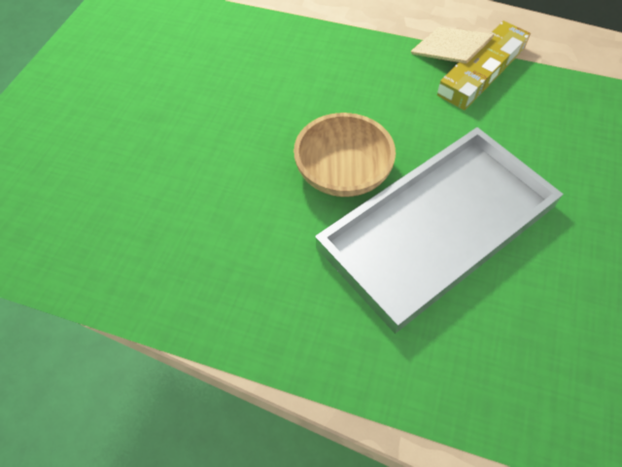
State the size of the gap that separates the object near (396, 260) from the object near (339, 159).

0.7 centimeters

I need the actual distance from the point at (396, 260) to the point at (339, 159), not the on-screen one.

12.5 centimeters

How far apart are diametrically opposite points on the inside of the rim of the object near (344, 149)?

8.6 centimeters

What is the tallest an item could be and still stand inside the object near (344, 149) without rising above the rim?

2.5 centimeters

